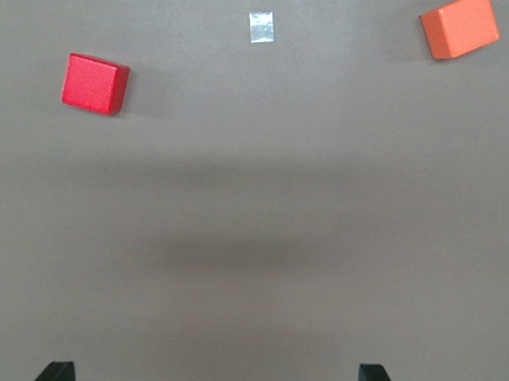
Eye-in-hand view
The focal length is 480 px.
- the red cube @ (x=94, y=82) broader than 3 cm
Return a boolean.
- true
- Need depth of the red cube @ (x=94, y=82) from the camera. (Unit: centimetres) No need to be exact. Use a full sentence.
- In this image, the depth of the red cube @ (x=94, y=82) is roughly 47 cm.
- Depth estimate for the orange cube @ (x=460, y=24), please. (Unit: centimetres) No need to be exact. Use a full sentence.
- In camera coordinates, the orange cube @ (x=460, y=24) has a depth of 46 cm.
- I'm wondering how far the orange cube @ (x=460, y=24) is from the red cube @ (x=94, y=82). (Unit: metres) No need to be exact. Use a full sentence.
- The vector from the red cube @ (x=94, y=82) to the orange cube @ (x=460, y=24) has a length of 0.36 m.
